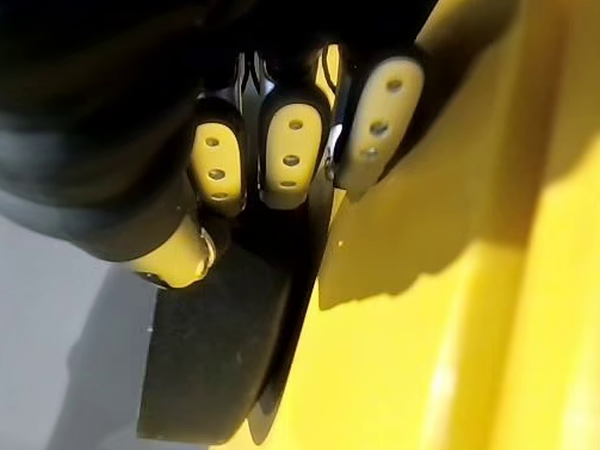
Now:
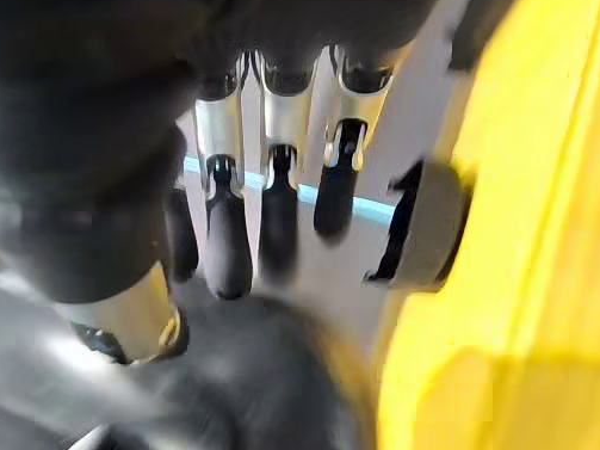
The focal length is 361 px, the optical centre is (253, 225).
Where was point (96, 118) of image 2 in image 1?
on the gripper
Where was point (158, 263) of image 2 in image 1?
on the gripper
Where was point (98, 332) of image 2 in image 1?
on the gripper
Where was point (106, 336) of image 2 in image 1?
on the gripper
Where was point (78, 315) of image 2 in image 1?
on the gripper
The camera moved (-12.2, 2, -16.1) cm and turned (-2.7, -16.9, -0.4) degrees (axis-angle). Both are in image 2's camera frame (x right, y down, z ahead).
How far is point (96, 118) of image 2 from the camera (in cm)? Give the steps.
Match in image 1: it moves with the camera, so can't triangulate
Depth by eye ≈ 6.4 cm
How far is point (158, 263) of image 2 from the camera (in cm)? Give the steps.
Match in image 1: it moves with the camera, so can't triangulate
Depth by eye ≈ 7.3 cm
